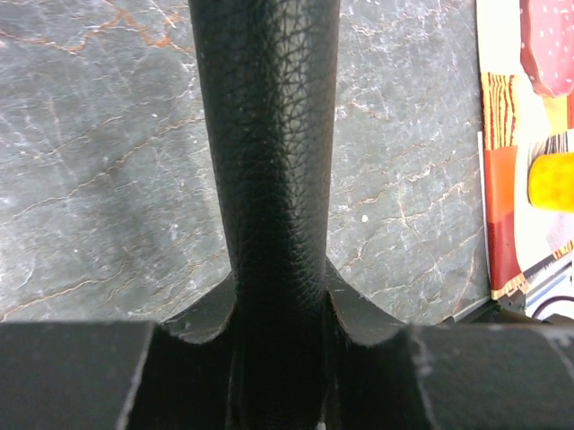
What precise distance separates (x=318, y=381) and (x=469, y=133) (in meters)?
0.404

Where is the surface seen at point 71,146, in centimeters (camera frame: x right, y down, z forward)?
(-12.2, -3.9, 19.3)

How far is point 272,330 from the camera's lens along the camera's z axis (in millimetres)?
85

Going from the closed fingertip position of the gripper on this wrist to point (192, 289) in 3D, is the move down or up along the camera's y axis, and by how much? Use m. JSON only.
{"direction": "down", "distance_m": 0.032}

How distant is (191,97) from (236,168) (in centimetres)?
18.2

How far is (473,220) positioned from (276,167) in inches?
17.17

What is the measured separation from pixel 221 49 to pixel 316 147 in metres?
0.024

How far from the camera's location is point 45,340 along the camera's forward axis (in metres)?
0.034

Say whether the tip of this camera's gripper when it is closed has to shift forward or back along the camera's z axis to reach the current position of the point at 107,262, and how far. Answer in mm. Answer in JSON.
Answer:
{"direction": "forward", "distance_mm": 59}

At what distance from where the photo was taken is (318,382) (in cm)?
9.8

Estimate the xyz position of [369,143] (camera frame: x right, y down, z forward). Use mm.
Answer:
(71, -67, 323)

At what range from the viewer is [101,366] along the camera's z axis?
0.033m

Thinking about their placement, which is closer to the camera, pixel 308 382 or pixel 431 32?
pixel 308 382

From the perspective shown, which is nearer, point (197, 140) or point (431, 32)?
point (197, 140)

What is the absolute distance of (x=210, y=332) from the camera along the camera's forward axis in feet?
0.234

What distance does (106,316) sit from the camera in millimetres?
210

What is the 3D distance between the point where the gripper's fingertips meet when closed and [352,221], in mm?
179

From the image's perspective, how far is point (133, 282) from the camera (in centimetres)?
21.7

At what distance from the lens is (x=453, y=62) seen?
386mm

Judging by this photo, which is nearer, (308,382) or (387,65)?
(308,382)

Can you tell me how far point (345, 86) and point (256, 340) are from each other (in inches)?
10.32

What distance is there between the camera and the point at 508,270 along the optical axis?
47.7 centimetres

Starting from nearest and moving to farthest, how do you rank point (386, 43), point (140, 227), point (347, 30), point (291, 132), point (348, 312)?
point (291, 132)
point (348, 312)
point (140, 227)
point (347, 30)
point (386, 43)

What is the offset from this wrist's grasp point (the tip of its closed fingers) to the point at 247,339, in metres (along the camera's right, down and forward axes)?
(-0.009, 0.012, -0.061)

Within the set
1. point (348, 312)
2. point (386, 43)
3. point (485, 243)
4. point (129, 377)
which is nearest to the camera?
point (129, 377)

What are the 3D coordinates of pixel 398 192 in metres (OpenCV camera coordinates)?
(0.106, -0.024, 0.352)

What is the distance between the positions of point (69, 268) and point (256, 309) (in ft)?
0.537
